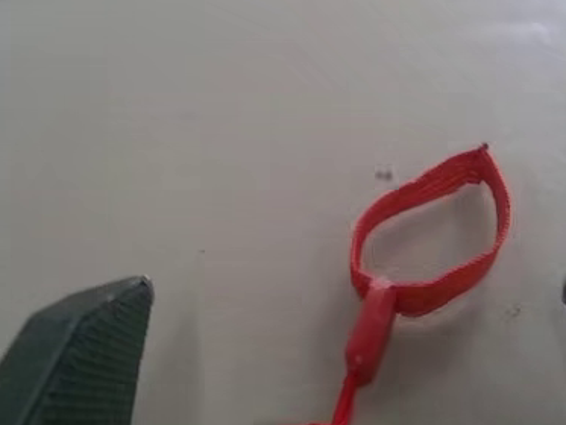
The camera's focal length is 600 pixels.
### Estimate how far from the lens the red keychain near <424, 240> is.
The depth is 12.9 centimeters.

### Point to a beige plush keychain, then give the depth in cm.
No beige plush keychain in view, so I can't say.

